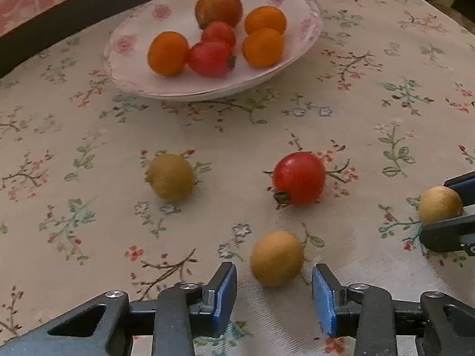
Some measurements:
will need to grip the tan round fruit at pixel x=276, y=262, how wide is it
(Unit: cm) 2.7 cm
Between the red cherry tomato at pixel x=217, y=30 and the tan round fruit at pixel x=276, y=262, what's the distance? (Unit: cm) Roughly 19.0 cm in a straight line.
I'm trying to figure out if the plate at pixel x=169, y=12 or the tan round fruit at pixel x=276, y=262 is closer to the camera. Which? That would be the tan round fruit.
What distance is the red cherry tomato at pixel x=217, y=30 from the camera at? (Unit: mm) I'd estimate 247 mm.
